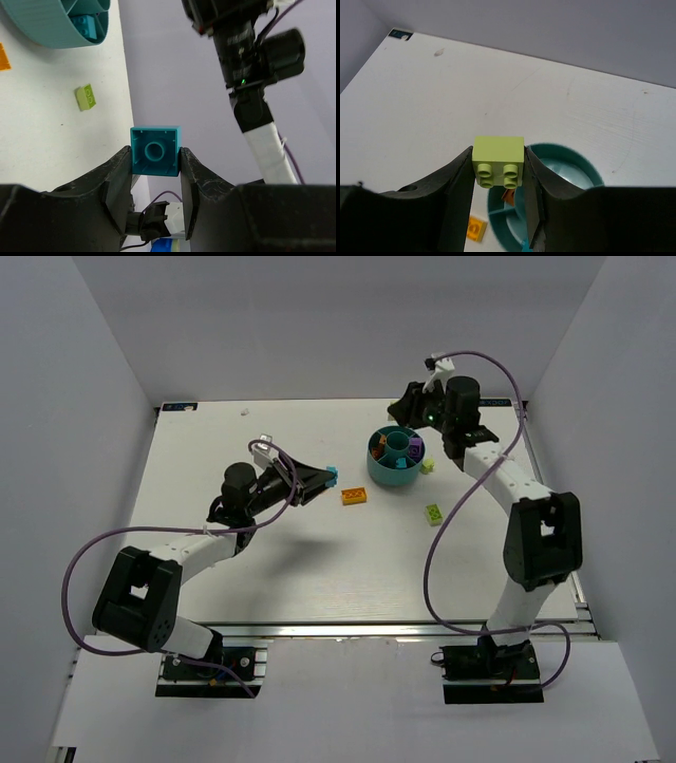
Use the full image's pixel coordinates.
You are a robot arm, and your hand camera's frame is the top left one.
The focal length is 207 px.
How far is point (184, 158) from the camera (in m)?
0.116
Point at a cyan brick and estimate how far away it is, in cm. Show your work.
Pixel: (155, 151)
Endpoints: (155, 127), (155, 175)
Apparent size = 175 - 127 = 48 px
True size ≈ 3.2 cm
Depth = focal length · true size / apparent size = 207 · 3.2 / 48 = 13.8 cm
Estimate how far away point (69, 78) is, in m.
0.395
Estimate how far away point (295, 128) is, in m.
0.688
